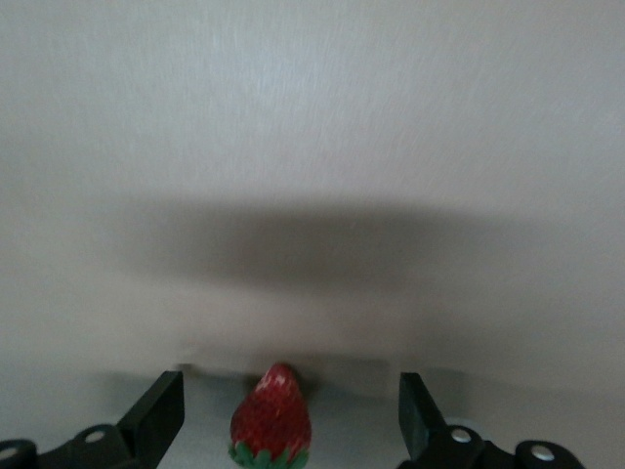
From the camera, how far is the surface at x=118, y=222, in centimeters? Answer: About 13.9cm
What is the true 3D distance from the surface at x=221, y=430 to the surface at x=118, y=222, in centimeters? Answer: About 9.4cm
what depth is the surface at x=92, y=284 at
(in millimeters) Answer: About 143mm
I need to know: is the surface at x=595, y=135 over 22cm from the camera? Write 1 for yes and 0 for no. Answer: 0
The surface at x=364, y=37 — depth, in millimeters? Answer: About 127mm
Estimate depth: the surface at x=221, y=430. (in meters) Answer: About 0.156m
